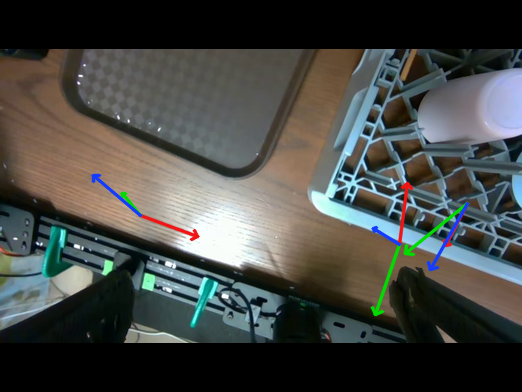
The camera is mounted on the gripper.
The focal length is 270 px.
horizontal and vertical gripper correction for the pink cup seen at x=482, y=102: 192 mm to the right, 50 mm up
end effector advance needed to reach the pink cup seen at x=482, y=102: 168 mm
